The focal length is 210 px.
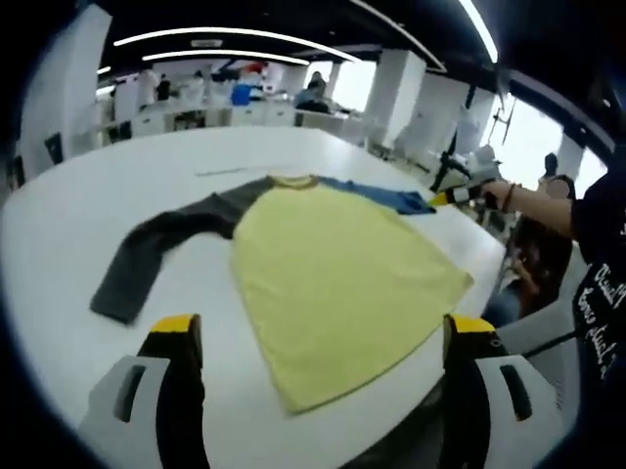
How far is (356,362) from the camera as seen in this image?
181 millimetres

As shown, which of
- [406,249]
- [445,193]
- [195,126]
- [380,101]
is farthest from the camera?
[380,101]

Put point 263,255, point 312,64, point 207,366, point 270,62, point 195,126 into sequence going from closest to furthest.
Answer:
point 207,366 → point 263,255 → point 195,126 → point 270,62 → point 312,64

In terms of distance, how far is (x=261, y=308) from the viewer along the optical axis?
21.2 centimetres

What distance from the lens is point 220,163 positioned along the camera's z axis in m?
0.494

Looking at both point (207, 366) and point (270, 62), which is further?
point (270, 62)

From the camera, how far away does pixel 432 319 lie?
23.9 centimetres

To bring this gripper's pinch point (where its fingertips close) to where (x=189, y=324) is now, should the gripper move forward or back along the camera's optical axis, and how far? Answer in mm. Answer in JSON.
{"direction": "back", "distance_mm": 46}

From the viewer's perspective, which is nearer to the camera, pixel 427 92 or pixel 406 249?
pixel 406 249

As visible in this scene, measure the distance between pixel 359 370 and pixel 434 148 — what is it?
503.1cm

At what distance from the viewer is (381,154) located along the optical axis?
334.5 centimetres

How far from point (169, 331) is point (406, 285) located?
29.3 cm

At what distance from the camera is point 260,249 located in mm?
282

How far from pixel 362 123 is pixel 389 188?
221.4 cm

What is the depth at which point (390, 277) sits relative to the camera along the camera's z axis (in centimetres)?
29.3

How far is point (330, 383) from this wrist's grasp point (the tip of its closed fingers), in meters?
0.101

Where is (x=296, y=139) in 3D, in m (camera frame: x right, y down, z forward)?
(-0.106, -0.395, 0.838)

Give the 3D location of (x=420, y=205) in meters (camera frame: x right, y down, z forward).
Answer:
(0.279, -0.070, 0.539)

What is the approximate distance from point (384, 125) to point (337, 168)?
12.977ft

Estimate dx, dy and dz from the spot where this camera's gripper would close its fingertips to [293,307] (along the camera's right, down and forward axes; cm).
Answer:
(-2.8, 3.6, 9.8)

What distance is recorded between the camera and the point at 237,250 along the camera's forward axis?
271mm

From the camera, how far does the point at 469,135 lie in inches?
29.21

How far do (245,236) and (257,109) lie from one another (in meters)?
2.234

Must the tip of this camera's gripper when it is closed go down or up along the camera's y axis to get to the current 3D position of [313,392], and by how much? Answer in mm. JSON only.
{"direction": "down", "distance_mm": 98}

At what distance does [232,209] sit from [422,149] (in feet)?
16.499

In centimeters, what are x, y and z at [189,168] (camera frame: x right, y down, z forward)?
(-33.9, -15.9, 44.1)

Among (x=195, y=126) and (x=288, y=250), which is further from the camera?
(x=195, y=126)
